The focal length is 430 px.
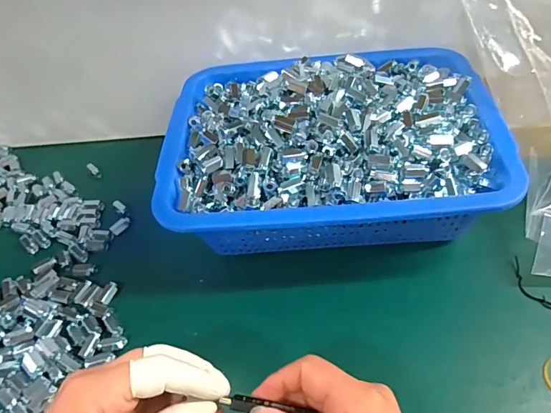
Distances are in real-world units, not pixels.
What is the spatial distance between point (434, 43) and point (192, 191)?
30.9cm

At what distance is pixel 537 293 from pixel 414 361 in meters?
0.126

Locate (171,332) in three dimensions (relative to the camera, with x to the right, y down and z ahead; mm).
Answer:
(-91, 111, 381)

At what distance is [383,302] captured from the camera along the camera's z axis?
0.375m

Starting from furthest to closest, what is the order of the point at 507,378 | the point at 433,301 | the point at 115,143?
1. the point at 115,143
2. the point at 433,301
3. the point at 507,378

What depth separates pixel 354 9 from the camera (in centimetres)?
43.8

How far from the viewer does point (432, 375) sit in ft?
1.082

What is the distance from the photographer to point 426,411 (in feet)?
1.031

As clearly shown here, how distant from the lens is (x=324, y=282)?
1.303ft

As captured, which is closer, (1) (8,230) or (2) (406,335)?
(2) (406,335)

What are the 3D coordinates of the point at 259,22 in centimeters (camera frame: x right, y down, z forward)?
(-1.7, -19.4, 45.1)

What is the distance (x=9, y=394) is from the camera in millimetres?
358

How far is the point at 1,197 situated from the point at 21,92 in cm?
13.1

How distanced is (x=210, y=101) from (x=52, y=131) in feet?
0.879

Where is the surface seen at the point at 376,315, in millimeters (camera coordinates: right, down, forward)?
(89, 96, 369)

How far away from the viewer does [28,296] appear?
41.7 cm

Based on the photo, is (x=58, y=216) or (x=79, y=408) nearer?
(x=79, y=408)

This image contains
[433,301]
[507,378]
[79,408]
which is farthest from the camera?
[433,301]

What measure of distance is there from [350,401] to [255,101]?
10.71 inches

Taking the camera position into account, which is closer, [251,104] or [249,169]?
[249,169]

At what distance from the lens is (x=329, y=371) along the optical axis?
10.34 inches

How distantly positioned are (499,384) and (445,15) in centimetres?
35.7

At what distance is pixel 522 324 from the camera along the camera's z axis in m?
0.342
